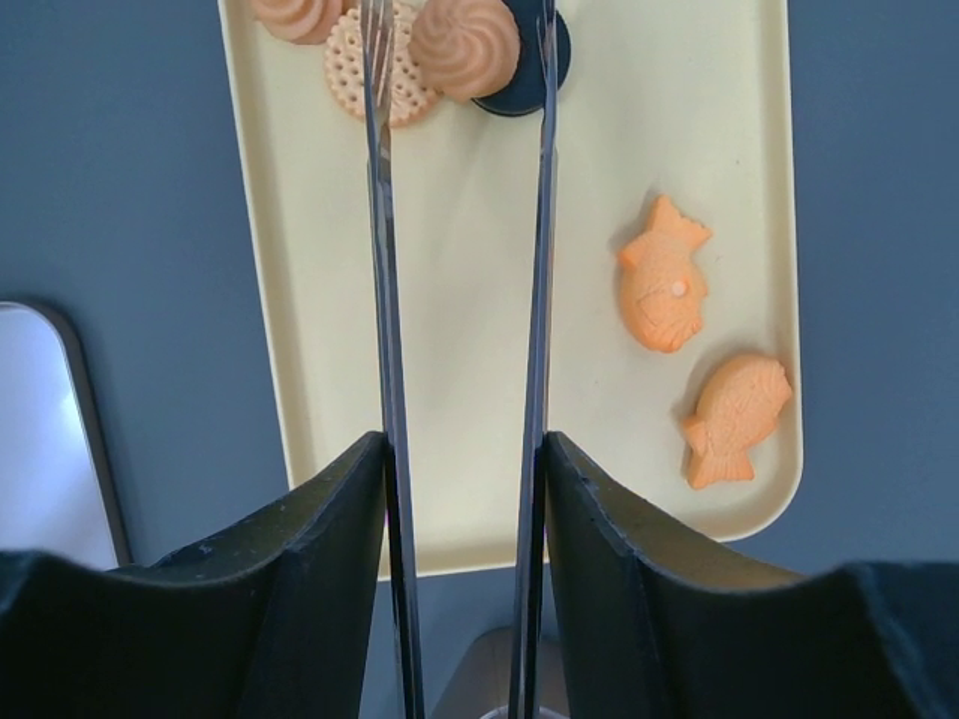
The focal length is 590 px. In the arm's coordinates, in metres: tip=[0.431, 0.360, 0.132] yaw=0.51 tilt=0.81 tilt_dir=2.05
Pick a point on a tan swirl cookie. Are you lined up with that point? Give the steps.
Tan swirl cookie: pixel (465, 45)
Spot straight below the gripper: (459, 394)
Error right in the image ≈ 0.000 m
Error up in the image ≈ 0.134 m
Image right, in the arm's axes = (cos(yaw), sin(yaw)) = (cos(0.51), sin(0.51)) = (0.873, 0.488)
Image up, in the arm's axes = (-sin(yaw), cos(yaw)) = (-0.488, 0.873)
Move = error right · image right + error up · image up = 0.000 · (0.873, 0.488) + 0.134 · (-0.488, 0.873) = (-0.065, 0.117) m
Target = tip + move = (0.431, 0.360) + (-0.065, 0.117) = (0.366, 0.477) m
Length of the move = √((-0.065)² + 0.117²) = 0.134 m
Lined up (within 0.02 m)? 0.134 ≥ 0.02, so no
